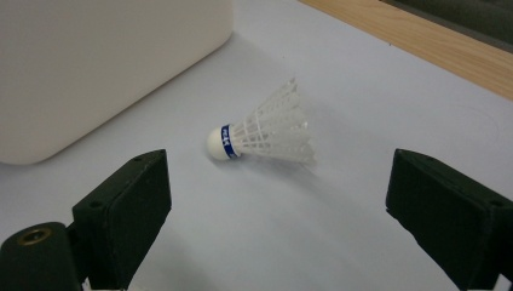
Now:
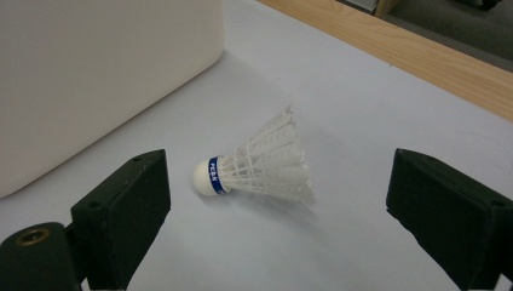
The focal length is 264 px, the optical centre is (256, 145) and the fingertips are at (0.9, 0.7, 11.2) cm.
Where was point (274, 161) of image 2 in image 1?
[280, 124]
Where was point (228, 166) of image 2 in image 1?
[238, 132]
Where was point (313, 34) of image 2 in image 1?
[317, 16]
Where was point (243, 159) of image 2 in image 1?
[252, 125]
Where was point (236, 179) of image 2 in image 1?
[245, 143]
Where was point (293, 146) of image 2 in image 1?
[297, 110]
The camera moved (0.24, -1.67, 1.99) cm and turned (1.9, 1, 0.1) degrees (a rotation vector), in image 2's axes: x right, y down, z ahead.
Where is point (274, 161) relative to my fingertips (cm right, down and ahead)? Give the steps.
Match in image 1: (280, 124)
Lens distortion: small
Corrected for the turn = (280, 124) rotated by (-1.9, -1, -0.1) degrees = (275, 133)
Parallax in y = 133 - 161 = -28 px
Pixels from centre = 133 - 145 = -12 px
Depth = (focal length * move down - pixels from centre * move ahead) / parallax = (264 * (-1.67) - (-12) * 1.99) / (-28) = (-440.88 - (-23.88)) / (-28) = -417 / (-28) = 14.9 cm
Right of the camera = (x - centre x) * depth / focal length = (274 - 256) * 14.9 / 264 = 1.0 cm
Down from the camera = (y - centre y) * depth / focal length = (161 - 145) * 14.9 / 264 = 0.9 cm
Offset = (right, down, depth) - fingertips = (1.0, 0.9, 14.9) - (0.9, 0.7, 11.2) = (0.1, 0.2, 3.7) cm
Between the fingers? no
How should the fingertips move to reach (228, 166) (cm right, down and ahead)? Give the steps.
Match in image 1: (238, 132)
Lens distortion: small
Corrected for the turn = (238, 132) rotated by (-1.9, -1, -0.1) degrees = (233, 141)
Parallax in y = 141 - 166 = -25 px
Pixels from centre = 141 - 145 = -4 px
Depth = (focal length * move down - pixels from centre * move ahead) / parallax = (264 * (-1.67) - (-4) * 1.99) / (-25) = (-440.88 - (-7.96)) / (-25) = -432.92 / (-25) = 17.3 cm
Right of the camera = (x - centre x) * depth / focal length = (228 - 256) * 17.3 / 264 = -1.8 cm
Down from the camera = (y - centre y) * depth / focal length = (166 - 145) * 17.3 / 264 = 1.4 cm
Offset = (right, down, depth) - fingertips = (-1.8, 1.4, 17.3) - (0.9, 0.7, 11.2) = (-2.7, 0.7, 6.1) cm
Between the fingers? no
